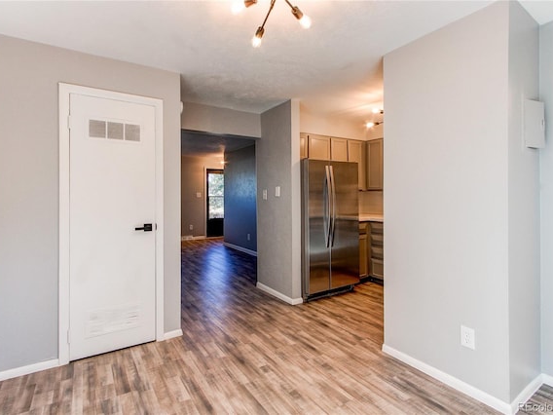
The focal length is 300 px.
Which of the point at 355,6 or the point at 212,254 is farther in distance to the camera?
the point at 212,254

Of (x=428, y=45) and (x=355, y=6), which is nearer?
(x=355, y=6)

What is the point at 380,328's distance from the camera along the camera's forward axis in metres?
2.98

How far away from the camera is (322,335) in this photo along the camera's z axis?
2.85 meters

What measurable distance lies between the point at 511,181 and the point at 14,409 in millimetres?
3312

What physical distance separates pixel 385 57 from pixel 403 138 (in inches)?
28.5

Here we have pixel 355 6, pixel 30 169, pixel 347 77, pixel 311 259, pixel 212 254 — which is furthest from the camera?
pixel 212 254

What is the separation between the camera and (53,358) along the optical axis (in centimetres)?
229

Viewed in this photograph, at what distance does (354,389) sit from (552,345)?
1.36m

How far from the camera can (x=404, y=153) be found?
7.88 feet

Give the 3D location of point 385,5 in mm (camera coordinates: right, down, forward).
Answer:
(662, -1237, 1882)

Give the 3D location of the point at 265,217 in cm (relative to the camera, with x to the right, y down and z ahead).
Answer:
(-16, 14, 428)

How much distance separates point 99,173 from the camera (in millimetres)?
2460

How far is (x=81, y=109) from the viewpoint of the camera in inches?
94.4

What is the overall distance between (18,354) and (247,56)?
2.89 metres

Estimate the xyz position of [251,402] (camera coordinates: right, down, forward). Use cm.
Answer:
(-16, 122, 190)

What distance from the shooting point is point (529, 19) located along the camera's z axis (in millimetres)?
1998

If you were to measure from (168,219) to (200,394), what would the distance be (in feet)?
4.77

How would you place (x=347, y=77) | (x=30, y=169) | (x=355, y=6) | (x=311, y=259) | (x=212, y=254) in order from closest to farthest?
(x=355, y=6) < (x=30, y=169) < (x=347, y=77) < (x=311, y=259) < (x=212, y=254)

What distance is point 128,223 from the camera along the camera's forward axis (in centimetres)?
258

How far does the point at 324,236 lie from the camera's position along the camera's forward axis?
3.87 m

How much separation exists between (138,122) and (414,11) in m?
2.24
